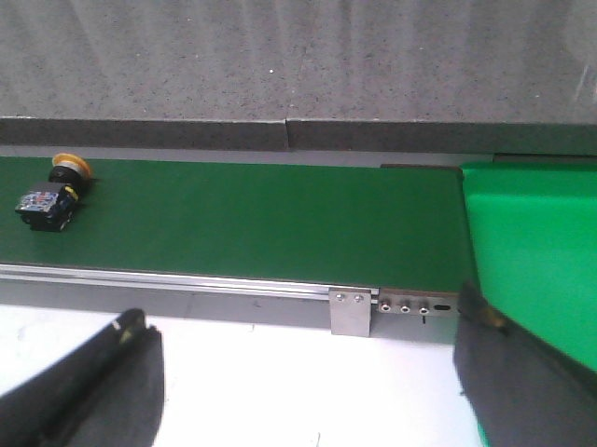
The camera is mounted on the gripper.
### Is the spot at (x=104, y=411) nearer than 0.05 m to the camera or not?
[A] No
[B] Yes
[A]

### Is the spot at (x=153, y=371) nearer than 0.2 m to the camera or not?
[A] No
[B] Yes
[B]

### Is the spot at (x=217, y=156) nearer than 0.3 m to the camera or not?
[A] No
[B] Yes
[A]

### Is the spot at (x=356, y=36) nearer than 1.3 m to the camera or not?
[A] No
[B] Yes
[B]

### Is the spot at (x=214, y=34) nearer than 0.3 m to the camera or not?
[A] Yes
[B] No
[B]

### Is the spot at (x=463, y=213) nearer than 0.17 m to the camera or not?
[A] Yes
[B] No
[B]

